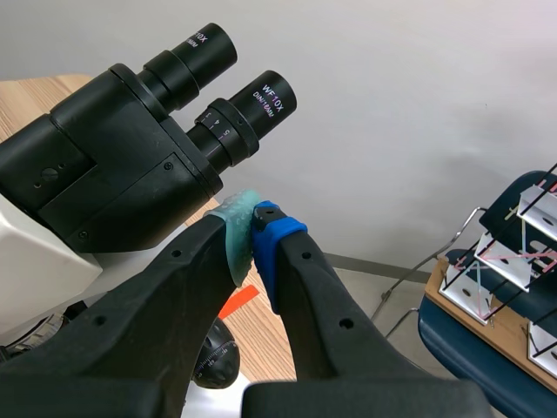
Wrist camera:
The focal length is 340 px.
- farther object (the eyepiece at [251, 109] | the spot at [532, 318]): spot at [532, 318]
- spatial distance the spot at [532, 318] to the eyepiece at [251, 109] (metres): 1.23
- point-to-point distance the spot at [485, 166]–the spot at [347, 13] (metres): 0.70
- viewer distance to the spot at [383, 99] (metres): 1.06
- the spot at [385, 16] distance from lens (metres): 0.91
